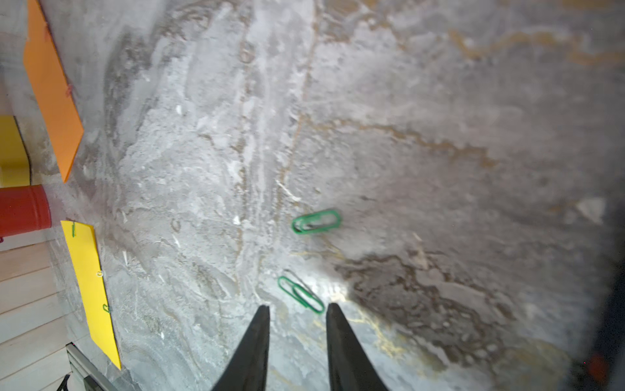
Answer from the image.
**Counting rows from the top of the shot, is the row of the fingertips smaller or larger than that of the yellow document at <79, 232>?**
larger

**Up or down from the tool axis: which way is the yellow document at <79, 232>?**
down

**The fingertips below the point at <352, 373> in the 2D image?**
no

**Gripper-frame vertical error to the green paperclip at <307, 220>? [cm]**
2.6 up

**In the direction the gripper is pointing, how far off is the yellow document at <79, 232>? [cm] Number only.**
21.8

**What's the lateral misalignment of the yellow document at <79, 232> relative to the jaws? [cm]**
35.4 to the left

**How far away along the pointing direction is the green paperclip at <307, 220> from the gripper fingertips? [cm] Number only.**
3.1

